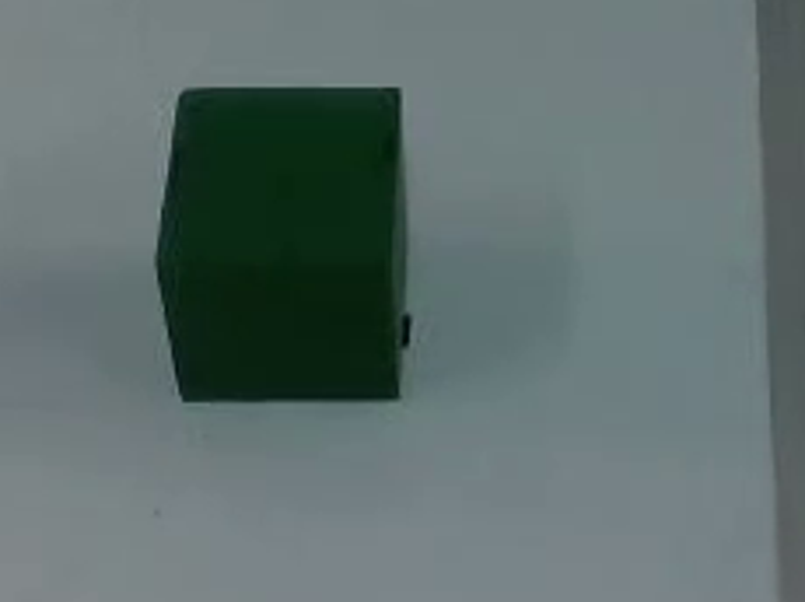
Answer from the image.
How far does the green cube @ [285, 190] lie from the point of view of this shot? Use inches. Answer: 17.6 in.
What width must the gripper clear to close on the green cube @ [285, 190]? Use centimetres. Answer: That'd be about 5.1 cm.
